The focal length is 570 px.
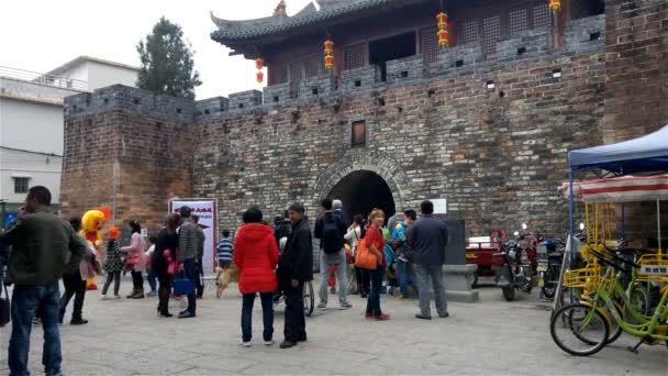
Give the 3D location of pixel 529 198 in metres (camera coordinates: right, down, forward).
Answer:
(3.65, 0.20, 10.59)

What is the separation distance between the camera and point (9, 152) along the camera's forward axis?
23266mm

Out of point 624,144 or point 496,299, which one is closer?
point 624,144

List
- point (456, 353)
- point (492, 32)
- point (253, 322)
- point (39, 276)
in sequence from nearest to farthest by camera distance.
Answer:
point (39, 276) < point (456, 353) < point (253, 322) < point (492, 32)

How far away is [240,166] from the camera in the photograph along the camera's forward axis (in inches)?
578

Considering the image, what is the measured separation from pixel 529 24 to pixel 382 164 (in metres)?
4.87

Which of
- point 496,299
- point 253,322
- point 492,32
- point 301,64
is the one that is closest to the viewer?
point 253,322

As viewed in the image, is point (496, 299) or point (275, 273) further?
point (496, 299)

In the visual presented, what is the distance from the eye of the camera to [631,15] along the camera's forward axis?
7.30m

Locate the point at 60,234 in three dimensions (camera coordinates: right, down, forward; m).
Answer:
(-1.96, 0.34, 4.07)

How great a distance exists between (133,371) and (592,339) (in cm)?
357

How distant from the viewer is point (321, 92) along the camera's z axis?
13500 millimetres

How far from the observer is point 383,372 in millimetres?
4094

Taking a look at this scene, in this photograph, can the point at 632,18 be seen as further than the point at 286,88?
No

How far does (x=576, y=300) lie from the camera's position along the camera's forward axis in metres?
6.00

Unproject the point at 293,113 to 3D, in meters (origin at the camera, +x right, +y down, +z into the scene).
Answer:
(-0.98, -1.81, 13.84)

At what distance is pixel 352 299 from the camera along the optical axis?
26.6 feet

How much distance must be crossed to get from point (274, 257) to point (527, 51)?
791 cm

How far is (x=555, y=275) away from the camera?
7.57 metres

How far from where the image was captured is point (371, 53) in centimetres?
1650

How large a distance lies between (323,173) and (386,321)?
289 inches

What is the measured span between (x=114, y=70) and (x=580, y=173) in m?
26.9

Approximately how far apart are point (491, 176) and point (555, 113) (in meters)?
1.63
